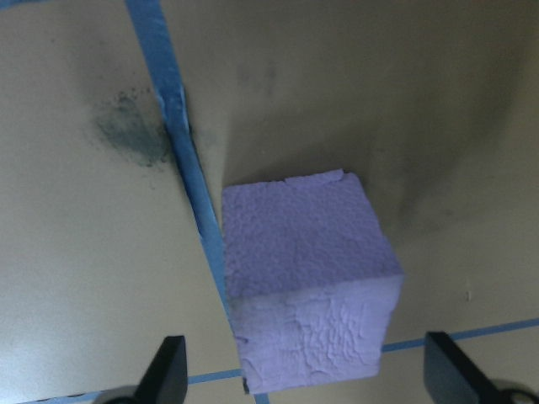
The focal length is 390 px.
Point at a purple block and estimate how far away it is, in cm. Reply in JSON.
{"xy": [313, 273], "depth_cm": 12.4}
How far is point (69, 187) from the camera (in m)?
0.156
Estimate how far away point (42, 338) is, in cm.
21.4
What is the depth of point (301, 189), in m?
0.158
